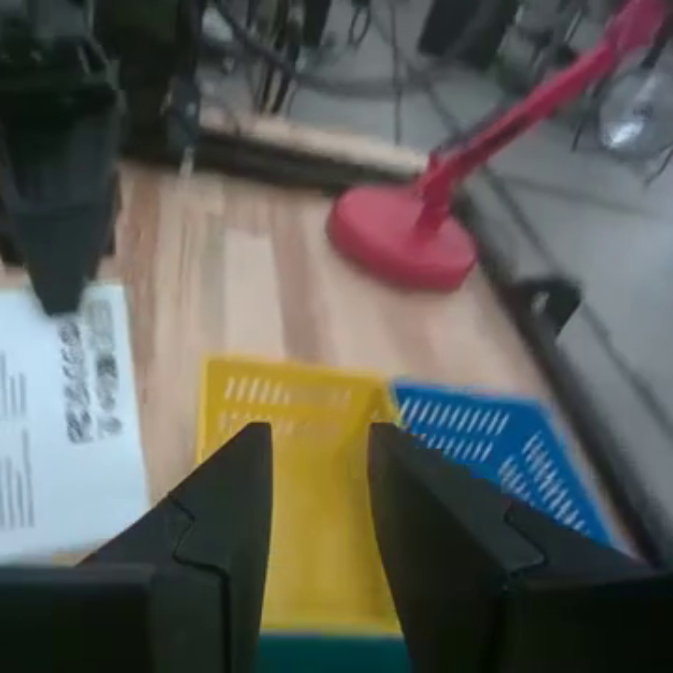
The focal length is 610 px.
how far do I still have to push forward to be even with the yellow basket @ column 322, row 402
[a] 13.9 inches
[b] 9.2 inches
b
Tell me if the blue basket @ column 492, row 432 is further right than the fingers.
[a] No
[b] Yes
b
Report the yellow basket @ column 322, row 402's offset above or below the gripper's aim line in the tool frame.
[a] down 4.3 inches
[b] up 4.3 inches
a
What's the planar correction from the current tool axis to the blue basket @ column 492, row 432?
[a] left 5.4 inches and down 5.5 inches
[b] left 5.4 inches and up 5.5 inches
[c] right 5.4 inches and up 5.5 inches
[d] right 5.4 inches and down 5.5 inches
d
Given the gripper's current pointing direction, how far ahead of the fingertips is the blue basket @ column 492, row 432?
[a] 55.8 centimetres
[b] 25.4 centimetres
b
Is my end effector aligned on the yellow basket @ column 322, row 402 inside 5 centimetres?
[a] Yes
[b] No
b
